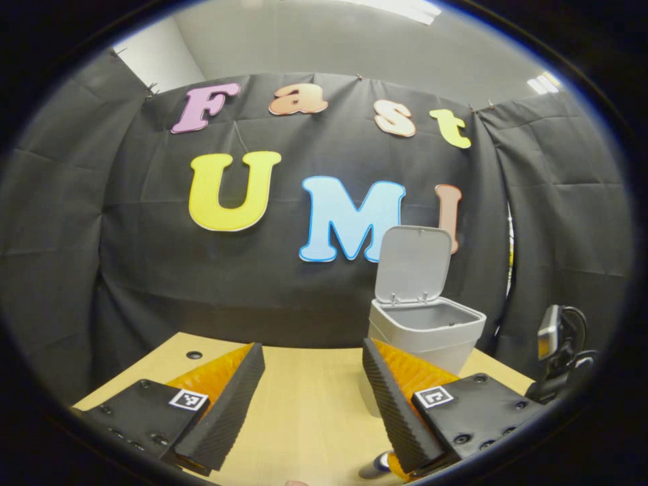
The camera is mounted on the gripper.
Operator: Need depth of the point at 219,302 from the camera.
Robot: 69.3 cm
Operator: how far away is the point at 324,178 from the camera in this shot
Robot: 75.4 cm
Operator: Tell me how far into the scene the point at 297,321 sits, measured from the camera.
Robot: 74.0 cm
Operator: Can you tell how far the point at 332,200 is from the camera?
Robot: 75.8 cm
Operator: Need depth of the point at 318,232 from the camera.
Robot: 74.9 cm
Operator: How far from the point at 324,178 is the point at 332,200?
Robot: 9.6 cm
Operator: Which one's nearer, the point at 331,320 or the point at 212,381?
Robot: the point at 212,381
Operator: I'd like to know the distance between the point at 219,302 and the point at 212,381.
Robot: 71.7 cm
